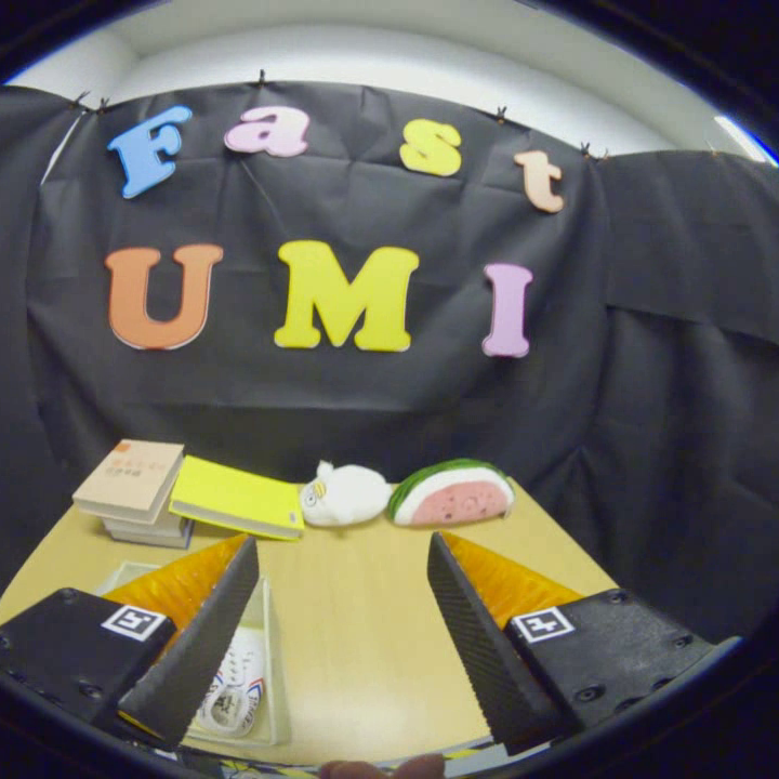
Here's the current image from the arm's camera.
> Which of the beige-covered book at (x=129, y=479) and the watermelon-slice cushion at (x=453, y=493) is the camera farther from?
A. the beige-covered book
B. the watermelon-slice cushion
B
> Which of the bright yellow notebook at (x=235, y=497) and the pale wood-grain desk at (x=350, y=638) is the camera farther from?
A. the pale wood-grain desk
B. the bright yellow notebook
B
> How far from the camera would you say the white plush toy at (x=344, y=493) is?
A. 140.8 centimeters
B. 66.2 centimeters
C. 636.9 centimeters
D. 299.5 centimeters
B
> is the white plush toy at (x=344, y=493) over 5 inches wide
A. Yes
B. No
A
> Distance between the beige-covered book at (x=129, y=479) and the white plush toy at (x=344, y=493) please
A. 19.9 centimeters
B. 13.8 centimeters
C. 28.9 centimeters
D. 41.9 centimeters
D
